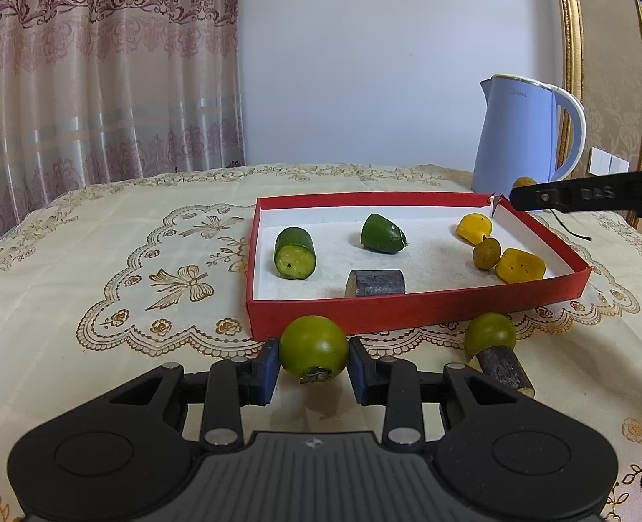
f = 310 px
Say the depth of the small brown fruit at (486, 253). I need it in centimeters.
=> 26.8 centimeters
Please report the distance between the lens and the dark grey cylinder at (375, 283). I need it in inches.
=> 7.8 inches
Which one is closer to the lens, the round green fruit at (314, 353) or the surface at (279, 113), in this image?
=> the round green fruit at (314, 353)
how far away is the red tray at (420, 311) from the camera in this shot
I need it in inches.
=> 7.9 inches
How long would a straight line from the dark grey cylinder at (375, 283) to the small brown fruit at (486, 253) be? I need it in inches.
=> 5.6 inches
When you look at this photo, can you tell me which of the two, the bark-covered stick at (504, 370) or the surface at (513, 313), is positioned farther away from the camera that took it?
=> the surface at (513, 313)
